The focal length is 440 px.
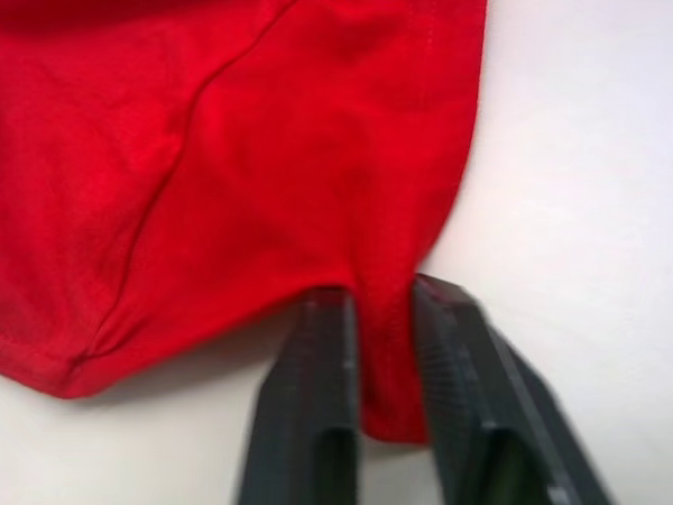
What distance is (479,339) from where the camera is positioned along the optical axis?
6.9cm

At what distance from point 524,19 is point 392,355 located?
0.339 feet

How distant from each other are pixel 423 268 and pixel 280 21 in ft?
0.31

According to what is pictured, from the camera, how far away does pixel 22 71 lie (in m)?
0.15

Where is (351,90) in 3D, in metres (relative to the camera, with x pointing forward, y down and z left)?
(0.125, -0.046, -0.004)

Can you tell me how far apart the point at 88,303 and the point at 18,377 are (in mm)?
25

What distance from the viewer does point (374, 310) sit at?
0.09 meters

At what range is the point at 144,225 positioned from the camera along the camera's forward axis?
0.12 m

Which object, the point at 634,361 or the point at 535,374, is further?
the point at 634,361

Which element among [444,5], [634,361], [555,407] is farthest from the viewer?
[444,5]

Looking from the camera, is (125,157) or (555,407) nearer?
(555,407)

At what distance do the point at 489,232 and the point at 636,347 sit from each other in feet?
0.13

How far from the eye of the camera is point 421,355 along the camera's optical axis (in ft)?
0.25

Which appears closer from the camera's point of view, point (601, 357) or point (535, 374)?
point (535, 374)

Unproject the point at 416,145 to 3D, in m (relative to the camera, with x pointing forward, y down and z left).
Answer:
(0.110, -0.027, -0.020)

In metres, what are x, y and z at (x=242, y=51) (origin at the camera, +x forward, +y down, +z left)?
(0.139, -0.064, 0.030)

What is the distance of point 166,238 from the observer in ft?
0.38

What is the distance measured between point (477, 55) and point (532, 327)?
0.252 ft

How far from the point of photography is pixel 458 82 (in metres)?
0.12

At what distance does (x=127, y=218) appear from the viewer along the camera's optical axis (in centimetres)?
12.1

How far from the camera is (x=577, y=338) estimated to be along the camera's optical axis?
0.09 meters

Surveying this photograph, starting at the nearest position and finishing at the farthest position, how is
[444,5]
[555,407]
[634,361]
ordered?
[555,407] → [634,361] → [444,5]
